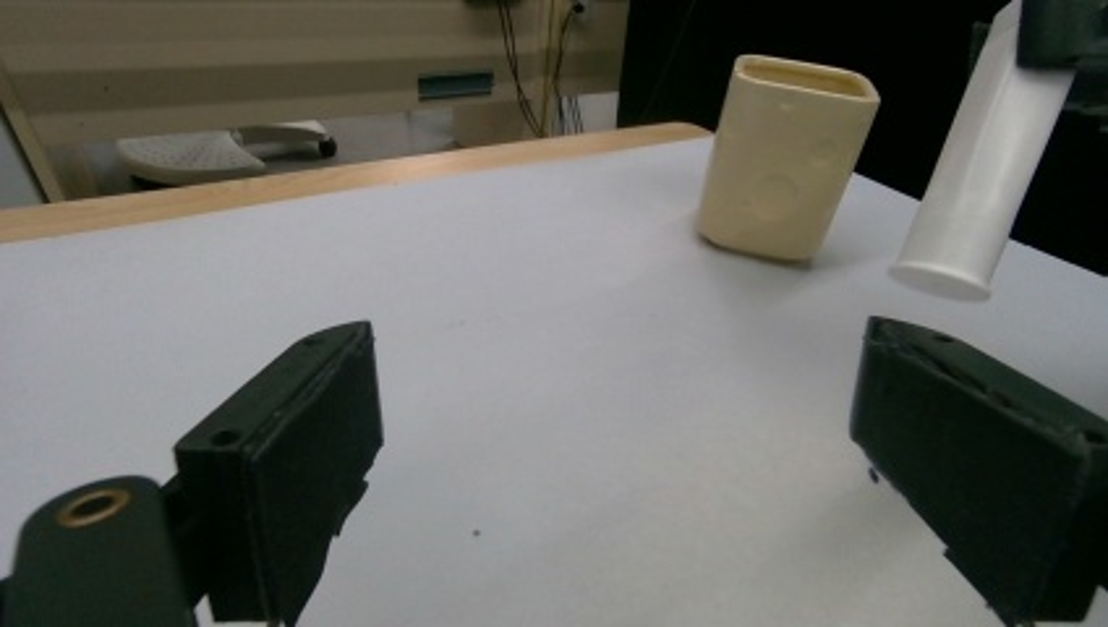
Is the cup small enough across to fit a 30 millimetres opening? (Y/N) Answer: N.
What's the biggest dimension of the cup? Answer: Based on the photo, the length of the cup is estimated at 131 millimetres.
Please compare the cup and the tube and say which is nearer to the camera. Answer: Comparing the cup and the tube, the smaller distance from the camera belongs to the tube.
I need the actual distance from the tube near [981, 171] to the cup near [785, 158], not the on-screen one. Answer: The distance of the tube from the cup is about 180 millimetres.
